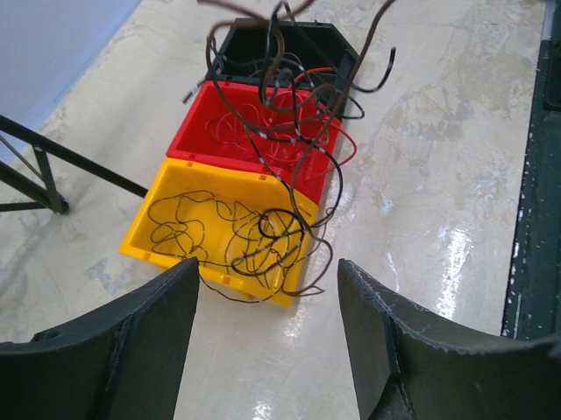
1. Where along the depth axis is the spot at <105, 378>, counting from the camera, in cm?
7.1 cm
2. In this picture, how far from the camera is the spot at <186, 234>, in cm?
42.3 cm
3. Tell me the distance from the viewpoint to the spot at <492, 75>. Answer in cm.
47.3 cm
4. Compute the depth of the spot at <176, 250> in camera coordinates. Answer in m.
0.414 m
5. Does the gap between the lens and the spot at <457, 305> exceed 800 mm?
no
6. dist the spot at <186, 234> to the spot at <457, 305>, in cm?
31.7 cm
